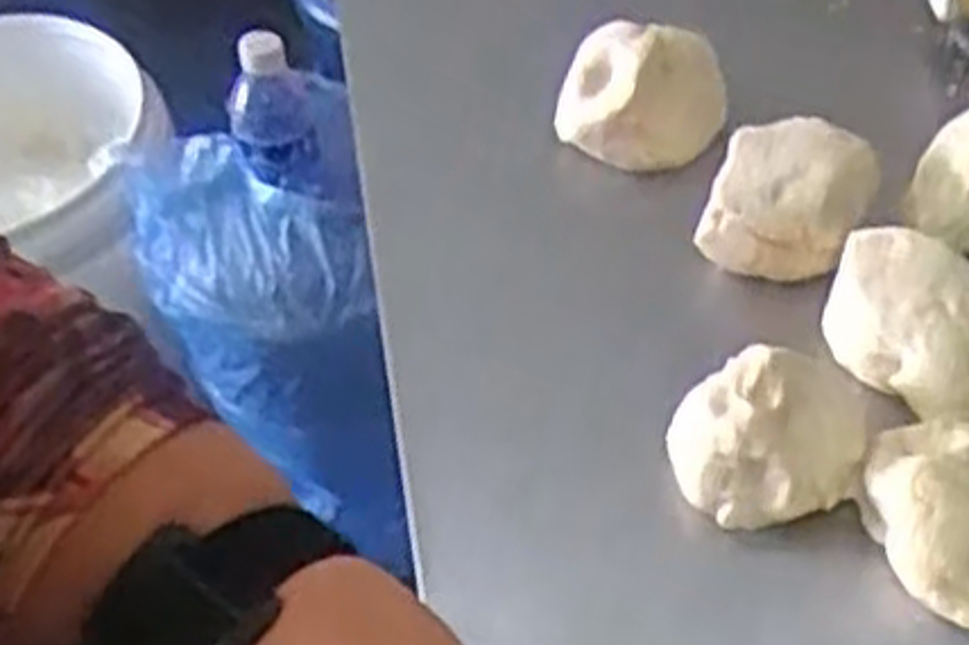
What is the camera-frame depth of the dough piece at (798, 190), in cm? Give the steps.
Edges: (821, 118), (760, 280)
Real span across the line of sight ≈ 7.1 cm
Apparent span = √((821 - 760)² + (280 - 118)²) = 173 px
Focal length ≈ 1510 px
Depth = focal length · real span / apparent span = 1510 · 7.1 / 173 = 62.0 cm
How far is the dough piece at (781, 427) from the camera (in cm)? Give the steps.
Edges: (666, 436), (870, 436)
Real span across the line of sight ≈ 7.6 cm
Apparent span = 870 - 666 = 204 px
Depth = focal length · real span / apparent span = 1510 · 7.6 / 204 = 56.3 cm
